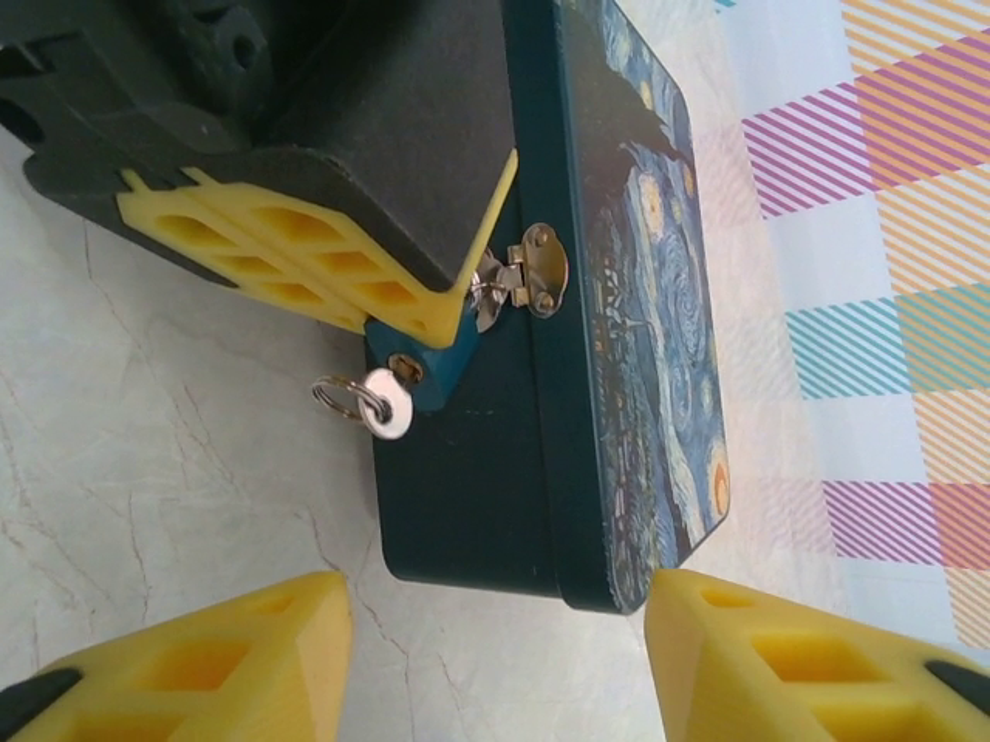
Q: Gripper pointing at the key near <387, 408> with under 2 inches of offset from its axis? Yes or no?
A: yes
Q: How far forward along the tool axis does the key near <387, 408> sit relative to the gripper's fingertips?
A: about 1.7 inches
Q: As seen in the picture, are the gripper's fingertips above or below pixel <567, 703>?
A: above
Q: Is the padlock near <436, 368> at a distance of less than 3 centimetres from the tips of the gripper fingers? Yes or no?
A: no
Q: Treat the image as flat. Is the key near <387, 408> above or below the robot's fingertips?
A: above
